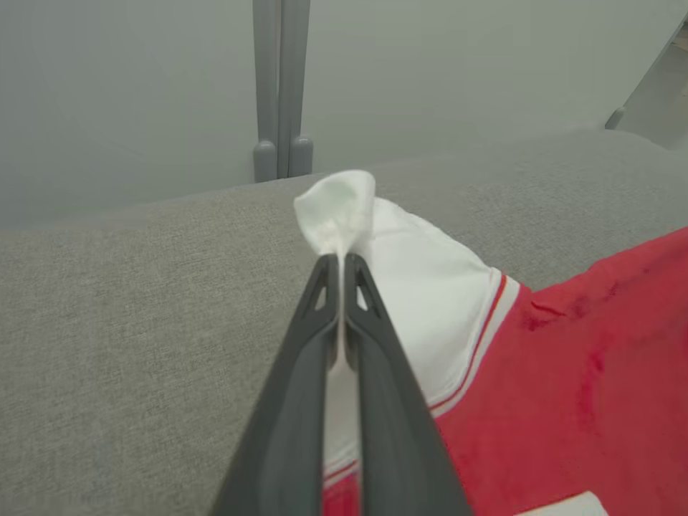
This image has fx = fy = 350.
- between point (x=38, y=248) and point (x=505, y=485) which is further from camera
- Point (x=38, y=248)
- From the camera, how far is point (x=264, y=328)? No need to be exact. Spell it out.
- Twenty-one centimetres
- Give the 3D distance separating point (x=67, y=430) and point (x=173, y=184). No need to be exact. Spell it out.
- Forty-eight centimetres
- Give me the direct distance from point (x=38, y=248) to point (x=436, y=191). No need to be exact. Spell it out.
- Thirty-two centimetres
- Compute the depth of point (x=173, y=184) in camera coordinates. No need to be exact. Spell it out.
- Fifty-six centimetres
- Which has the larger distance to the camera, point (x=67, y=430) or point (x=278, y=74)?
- Point (x=278, y=74)
